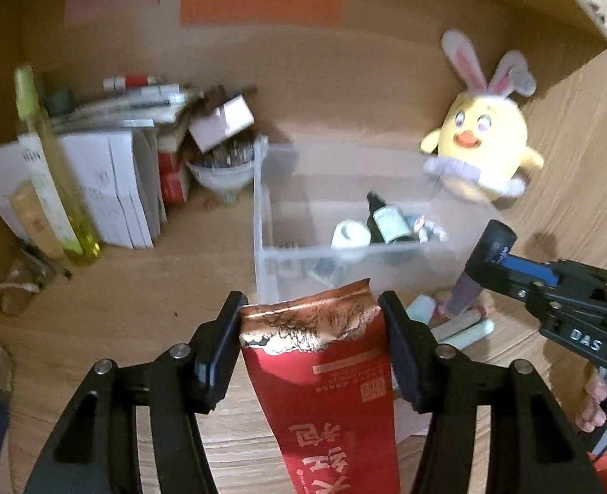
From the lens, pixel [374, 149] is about 309mm away.
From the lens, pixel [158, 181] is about 269mm away.
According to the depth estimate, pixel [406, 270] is 230mm from the camera.
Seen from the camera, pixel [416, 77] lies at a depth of 351mm.
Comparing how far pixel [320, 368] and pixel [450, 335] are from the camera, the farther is pixel [450, 335].
